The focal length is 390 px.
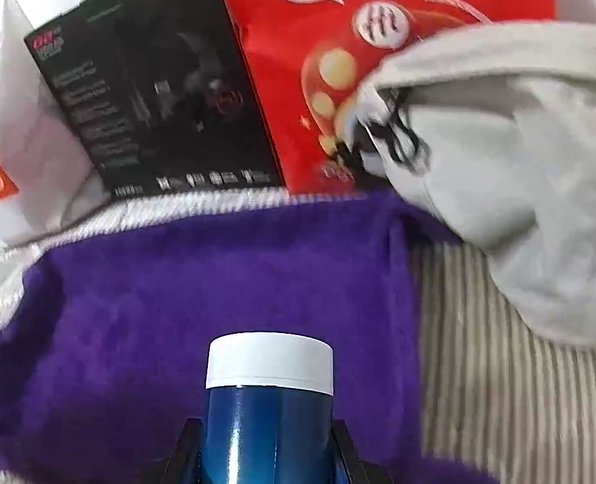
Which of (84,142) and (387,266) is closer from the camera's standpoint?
(387,266)

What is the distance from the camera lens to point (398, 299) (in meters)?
0.219

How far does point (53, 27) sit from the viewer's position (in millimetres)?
275

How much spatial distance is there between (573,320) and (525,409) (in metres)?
0.059

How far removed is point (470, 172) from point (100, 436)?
280 millimetres

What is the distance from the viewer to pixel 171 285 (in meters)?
0.305

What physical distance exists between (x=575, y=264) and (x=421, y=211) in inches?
4.45

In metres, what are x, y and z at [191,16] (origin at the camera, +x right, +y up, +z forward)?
(-0.076, 0.182, 0.265)

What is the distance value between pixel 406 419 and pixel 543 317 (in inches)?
4.37

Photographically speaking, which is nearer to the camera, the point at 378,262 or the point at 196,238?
the point at 378,262

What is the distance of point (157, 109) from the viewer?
1.096 feet

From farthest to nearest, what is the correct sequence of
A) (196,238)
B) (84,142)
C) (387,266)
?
(84,142) → (196,238) → (387,266)

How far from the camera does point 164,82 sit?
1.026 ft

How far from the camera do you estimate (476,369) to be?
0.210m

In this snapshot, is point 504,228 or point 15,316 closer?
point 504,228

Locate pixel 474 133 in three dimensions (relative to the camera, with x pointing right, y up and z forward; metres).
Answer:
(0.092, 0.061, 0.188)

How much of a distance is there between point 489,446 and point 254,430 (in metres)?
0.162

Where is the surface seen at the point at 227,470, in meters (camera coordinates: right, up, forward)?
(-0.016, -0.052, 0.078)

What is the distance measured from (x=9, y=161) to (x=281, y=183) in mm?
284

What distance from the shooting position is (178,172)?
38.7cm

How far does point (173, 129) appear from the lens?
1.146 feet

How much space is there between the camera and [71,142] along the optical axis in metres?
0.375

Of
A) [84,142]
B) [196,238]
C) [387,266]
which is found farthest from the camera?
[84,142]
